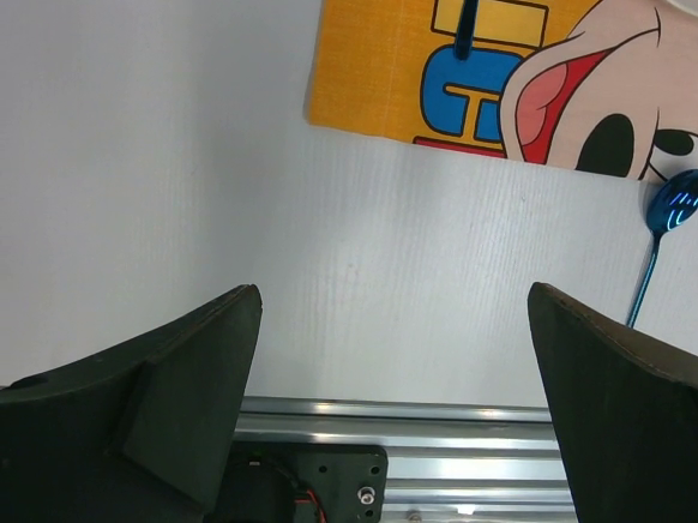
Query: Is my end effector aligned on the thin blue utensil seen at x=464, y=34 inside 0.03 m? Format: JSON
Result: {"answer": false}
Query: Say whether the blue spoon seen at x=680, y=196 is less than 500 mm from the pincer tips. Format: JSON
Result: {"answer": true}
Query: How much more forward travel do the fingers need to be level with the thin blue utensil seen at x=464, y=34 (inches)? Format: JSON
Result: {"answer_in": 8}
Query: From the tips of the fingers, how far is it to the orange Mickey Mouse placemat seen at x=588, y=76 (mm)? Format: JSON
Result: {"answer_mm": 246}
